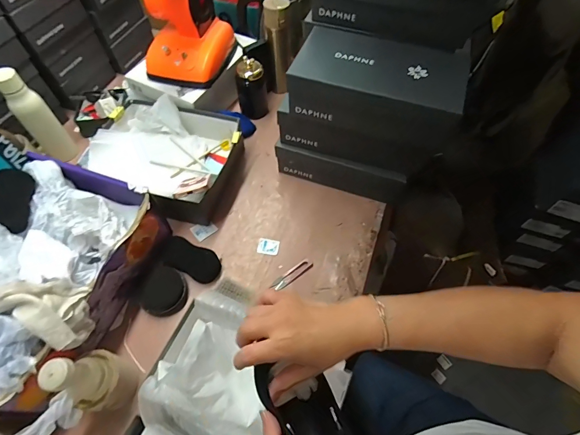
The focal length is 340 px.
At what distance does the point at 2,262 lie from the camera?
1.773 ft

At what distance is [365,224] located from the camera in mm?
774

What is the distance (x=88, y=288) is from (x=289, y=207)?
435mm

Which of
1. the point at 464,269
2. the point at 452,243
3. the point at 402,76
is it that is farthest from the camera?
the point at 452,243

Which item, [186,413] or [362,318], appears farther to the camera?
[186,413]

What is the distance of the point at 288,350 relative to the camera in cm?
34.0

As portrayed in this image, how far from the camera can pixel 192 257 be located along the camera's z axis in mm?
719

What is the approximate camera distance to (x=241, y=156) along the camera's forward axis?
34.11 inches

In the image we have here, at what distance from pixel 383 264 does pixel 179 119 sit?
2.059 ft

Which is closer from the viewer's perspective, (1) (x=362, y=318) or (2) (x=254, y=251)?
(1) (x=362, y=318)

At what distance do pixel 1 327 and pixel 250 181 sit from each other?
0.542 m

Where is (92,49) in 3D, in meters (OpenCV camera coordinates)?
(-0.545, -0.464, 0.947)

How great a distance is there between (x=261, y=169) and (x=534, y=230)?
734mm

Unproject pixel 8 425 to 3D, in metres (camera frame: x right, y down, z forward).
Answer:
(-0.406, 0.299, 0.494)

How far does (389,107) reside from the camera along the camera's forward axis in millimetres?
586

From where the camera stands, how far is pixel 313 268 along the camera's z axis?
71.9 cm

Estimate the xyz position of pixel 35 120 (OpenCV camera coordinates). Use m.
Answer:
(-0.589, -0.225, 0.795)

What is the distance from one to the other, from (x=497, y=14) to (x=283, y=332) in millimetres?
805

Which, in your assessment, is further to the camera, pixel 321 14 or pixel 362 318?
pixel 321 14

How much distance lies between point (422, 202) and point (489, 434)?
97.1cm

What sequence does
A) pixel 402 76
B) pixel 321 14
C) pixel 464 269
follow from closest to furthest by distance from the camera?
pixel 402 76 < pixel 321 14 < pixel 464 269

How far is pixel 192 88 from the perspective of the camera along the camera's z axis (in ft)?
2.796

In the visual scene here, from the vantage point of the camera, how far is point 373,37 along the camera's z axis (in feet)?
2.139
